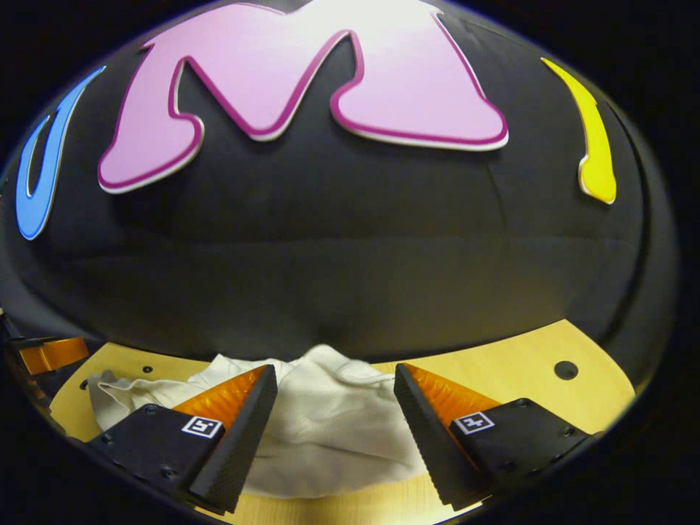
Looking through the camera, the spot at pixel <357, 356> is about 0.29 m away.
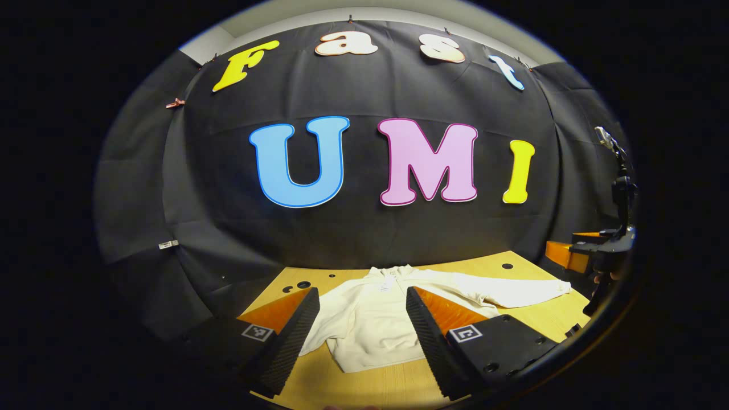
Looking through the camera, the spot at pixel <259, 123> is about 0.49 m away.
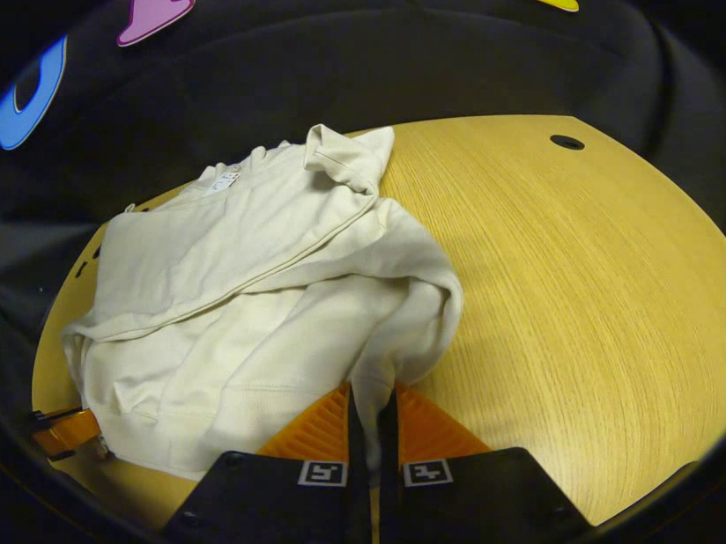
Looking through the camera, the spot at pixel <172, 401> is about 0.14 m away.
